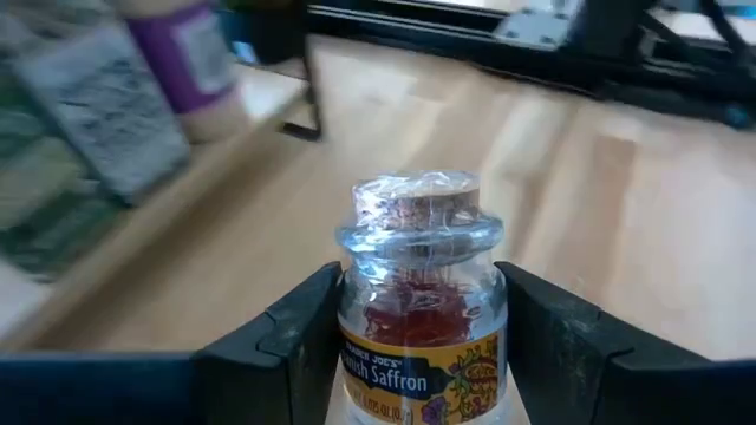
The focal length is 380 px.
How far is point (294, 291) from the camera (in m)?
0.087
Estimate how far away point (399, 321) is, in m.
0.077
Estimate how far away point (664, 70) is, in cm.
28.6
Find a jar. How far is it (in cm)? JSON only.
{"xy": [423, 299], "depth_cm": 7.7}
